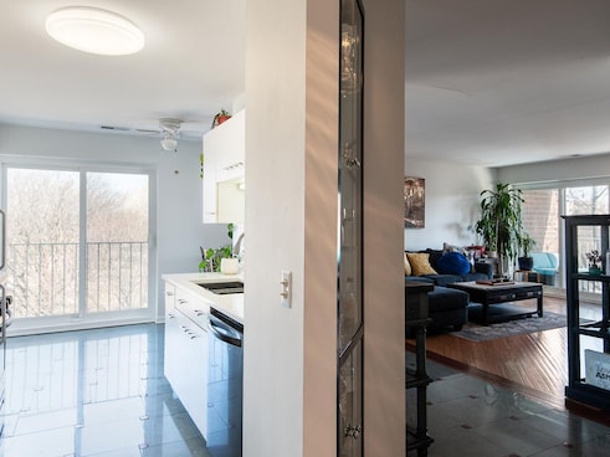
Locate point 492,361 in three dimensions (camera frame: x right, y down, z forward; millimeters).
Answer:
(1833, 1303, 4187)

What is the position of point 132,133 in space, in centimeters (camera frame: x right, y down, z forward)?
(-221, -122, 529)

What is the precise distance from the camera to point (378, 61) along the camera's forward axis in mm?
1925

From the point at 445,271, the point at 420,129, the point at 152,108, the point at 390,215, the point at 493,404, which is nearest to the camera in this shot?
the point at 390,215

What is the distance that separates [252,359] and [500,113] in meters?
3.92

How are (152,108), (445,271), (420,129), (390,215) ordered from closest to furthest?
(390,215) < (152,108) < (420,129) < (445,271)

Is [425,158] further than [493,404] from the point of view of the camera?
Yes

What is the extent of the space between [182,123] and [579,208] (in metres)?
7.09

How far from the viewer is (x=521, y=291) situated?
5963 millimetres

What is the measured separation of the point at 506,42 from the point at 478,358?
3022 millimetres

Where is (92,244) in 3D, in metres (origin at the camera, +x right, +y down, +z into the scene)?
(-2.72, 0.19, 5.34)

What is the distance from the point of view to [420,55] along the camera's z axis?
111 inches

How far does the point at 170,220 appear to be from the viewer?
568 centimetres

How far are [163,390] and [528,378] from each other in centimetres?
312

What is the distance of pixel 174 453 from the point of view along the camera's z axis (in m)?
2.46

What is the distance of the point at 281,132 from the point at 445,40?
1668 mm

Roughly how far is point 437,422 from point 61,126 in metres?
4.97

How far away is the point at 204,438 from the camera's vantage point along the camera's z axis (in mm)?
2609

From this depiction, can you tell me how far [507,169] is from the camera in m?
8.61

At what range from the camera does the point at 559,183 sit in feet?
25.5

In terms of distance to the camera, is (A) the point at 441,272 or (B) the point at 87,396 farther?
(A) the point at 441,272

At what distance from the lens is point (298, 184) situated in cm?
136
